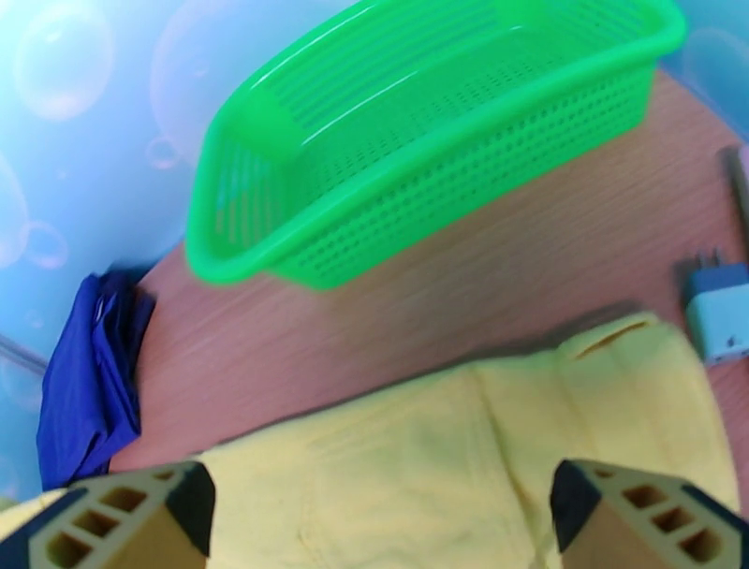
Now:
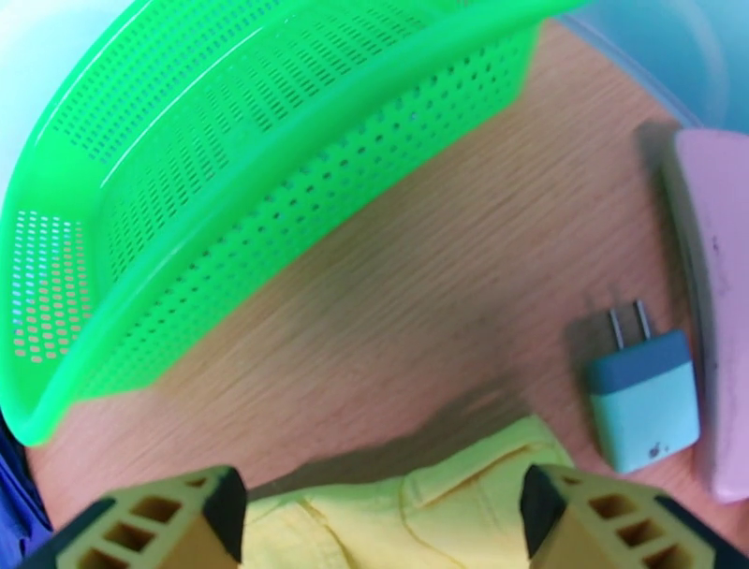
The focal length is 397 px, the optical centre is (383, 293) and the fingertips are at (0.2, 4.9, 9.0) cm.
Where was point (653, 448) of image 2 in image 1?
[730, 339]
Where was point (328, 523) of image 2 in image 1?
[484, 391]
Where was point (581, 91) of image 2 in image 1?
[683, 124]
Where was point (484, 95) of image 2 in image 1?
[612, 116]
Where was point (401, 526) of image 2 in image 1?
[553, 375]
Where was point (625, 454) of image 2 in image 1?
[711, 343]
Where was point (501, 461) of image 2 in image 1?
[628, 330]
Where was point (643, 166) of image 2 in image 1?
[724, 173]
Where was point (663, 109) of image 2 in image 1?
[738, 139]
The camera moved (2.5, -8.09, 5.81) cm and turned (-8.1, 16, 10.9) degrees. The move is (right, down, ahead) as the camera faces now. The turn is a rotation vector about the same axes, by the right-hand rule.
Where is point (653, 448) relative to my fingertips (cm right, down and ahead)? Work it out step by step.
In image 1: (730, 339)
Lens distortion: too large to triangulate
Estimated depth ≈ 10.4 cm
Right of the camera ≈ 9.5 cm
Down from the camera ≈ 5.5 cm
From the fingertips = (right, down, depth) − fingertips = (9.5, 5.5, 10.4) − (0.2, 4.9, 9.0) = (9.3, 0.6, 1.4) cm
Between the fingers? no
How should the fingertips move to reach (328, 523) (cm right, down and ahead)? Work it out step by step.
In image 1: (484, 391)
Lens distortion: too large to triangulate
Estimated depth ≈ 14.6 cm
Right of the camera ≈ -2.4 cm
Down from the camera ≈ 9.9 cm
From the fingertips = (right, down, depth) − fingertips = (-2.4, 9.9, 14.6) − (0.2, 4.9, 9.0) = (-2.6, 5.0, 5.6) cm
Between the fingers? no
